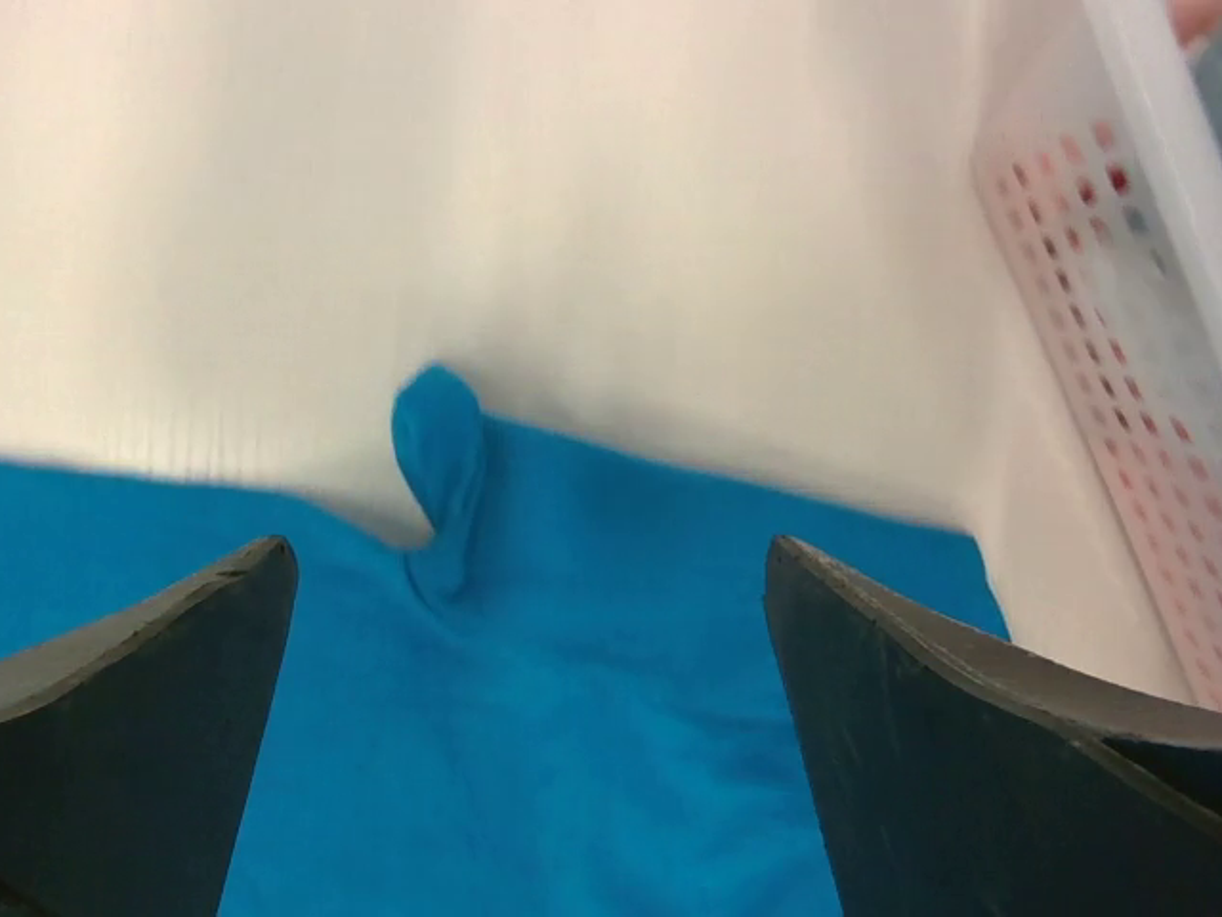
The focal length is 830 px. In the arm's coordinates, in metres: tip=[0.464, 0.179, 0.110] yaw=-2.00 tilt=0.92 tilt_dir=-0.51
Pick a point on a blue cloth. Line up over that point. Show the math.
Blue cloth: at (529, 763)
Going straight down, the gripper lands at: (498, 529)
Error right in the picture ≈ 0.009 m
Error up in the picture ≈ -0.071 m
Picture right, in the arm's axes = (cos(yaw), sin(yaw)) = (cos(-2.00), sin(-2.00)) = (-0.416, -0.909)
Picture up, in the arm's axes = (-sin(yaw), cos(yaw)) = (0.909, -0.416)
Move = error right × picture right + error up × picture up = 0.009 × (-0.416, -0.909) + (-0.071) × (0.909, -0.416) = (-0.068, 0.021) m
New position = tip + move = (0.464, 0.179) + (-0.068, 0.021) = (0.396, 0.200) m
Distance to move = √((-0.068)² + 0.021²) = 0.071 m
Already lined up (within 0.02 m)? 0.071 ≥ 0.02, so no
